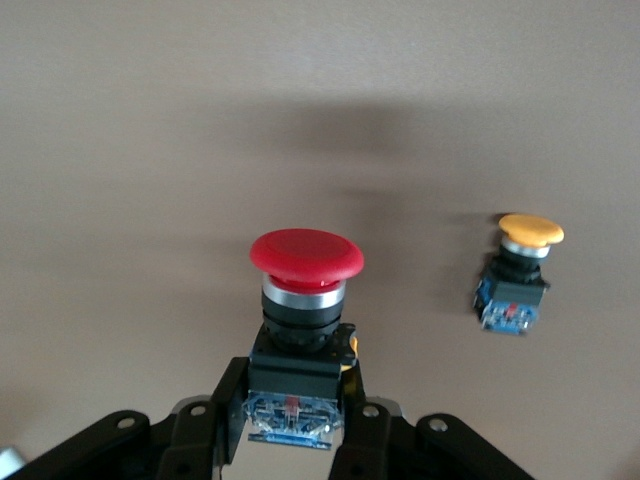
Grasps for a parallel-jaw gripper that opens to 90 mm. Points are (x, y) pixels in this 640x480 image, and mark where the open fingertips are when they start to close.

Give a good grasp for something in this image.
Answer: [[470, 264], [551, 274]]

